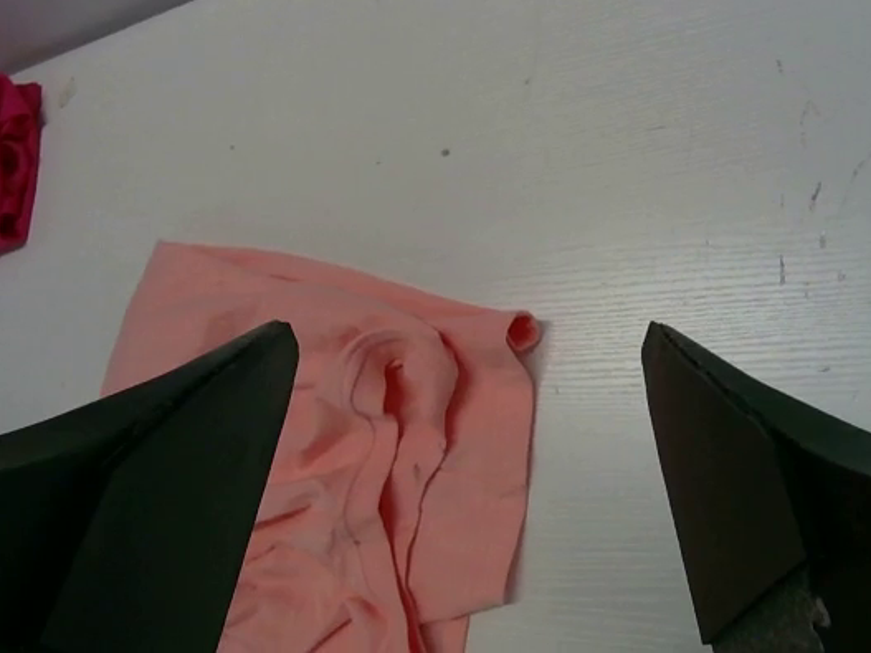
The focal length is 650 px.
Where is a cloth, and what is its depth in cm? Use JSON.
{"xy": [2, 108], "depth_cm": 64.3}
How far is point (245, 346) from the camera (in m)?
0.123
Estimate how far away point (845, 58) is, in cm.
35.1
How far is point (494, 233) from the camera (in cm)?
41.6
